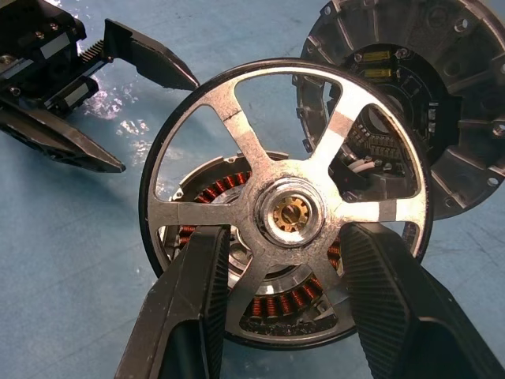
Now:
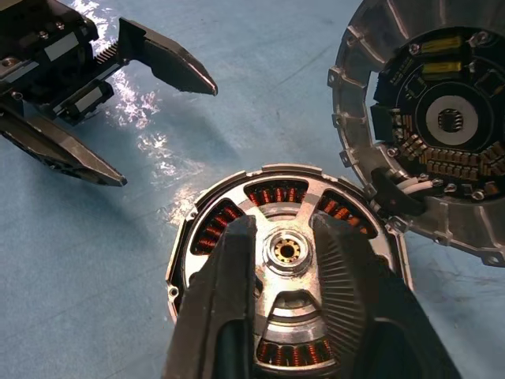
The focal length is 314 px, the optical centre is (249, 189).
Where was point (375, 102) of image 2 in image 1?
[331, 98]
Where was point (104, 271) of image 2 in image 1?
[96, 246]
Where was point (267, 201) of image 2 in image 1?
[241, 182]
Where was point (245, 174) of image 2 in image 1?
[223, 159]
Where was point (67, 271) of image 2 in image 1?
[60, 247]
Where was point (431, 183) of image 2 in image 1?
[373, 163]
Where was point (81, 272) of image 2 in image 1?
[74, 247]
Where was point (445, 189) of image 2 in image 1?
[384, 168]
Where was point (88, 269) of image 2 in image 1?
[81, 245]
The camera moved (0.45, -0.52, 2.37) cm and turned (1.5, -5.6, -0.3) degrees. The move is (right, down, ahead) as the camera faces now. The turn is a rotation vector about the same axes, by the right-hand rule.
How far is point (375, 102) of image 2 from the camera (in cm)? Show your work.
In image 1: (331, 98)
Lens distortion: small
With the camera's turn undone = (331, 98) rotated by (-1.5, 5.6, 0.3) degrees = (364, 105)
Disparity in x = 364 − 375 = -11 px
Pixels from centre = 364 − 249 = 115 px
Depth = (focal length × move right − pixels from centre × move ahead) / disparity = (314 × 0.45 − 115 × 2.37) / (-11) = (141.3 − 272.55) / (-11) = -131.25 / (-11) = 11.9 cm
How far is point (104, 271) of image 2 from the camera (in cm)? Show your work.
In image 1: (96, 246)
Lens distortion: small
With the camera's turn undone = (96, 246) rotated by (-1.5, 5.6, 0.3) degrees = (131, 251)
Disparity in x = 131 − 104 = 27 px
Pixels from centre = 131 − 249 = -118 px
Depth = (focal length × move right − pixels from centre × move ahead) / disparity = (314 × 0.45 − (-118) × 2.37) / 27 = (141.3 − (-279.66)) / 27 = 420.96 / 27 = 15.6 cm
